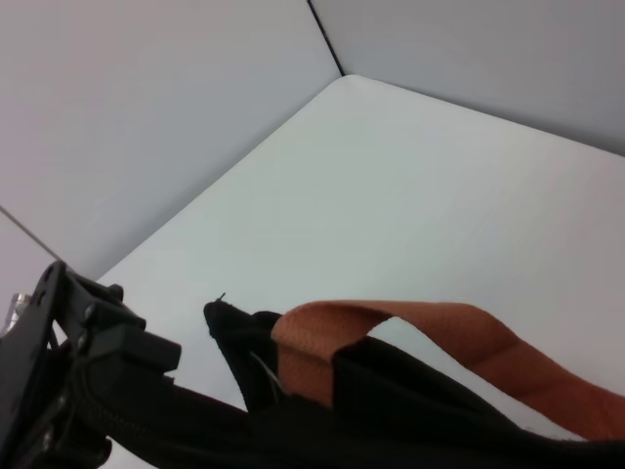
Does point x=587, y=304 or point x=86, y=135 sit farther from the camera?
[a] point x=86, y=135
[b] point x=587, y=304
a
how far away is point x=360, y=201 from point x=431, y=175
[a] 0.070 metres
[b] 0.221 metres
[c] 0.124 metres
a
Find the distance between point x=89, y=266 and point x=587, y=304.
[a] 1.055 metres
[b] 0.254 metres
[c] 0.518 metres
c
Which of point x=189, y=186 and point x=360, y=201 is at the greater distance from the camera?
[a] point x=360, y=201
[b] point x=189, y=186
b
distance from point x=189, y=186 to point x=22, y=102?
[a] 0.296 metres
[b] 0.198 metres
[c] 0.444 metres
b
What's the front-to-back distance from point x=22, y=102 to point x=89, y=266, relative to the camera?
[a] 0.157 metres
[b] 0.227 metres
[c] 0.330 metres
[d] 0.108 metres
d
